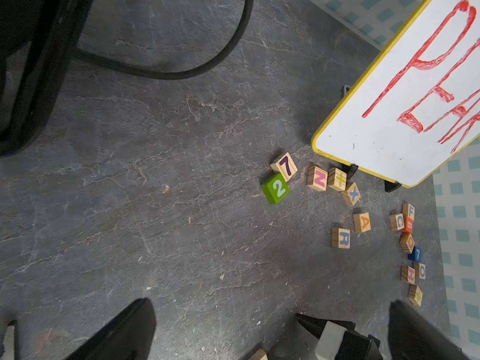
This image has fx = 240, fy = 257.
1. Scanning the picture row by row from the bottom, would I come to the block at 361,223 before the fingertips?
no
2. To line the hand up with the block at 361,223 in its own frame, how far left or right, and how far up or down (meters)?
right by 0.165m; down by 0.177m
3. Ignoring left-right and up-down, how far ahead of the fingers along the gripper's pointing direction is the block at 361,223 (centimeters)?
28.8cm
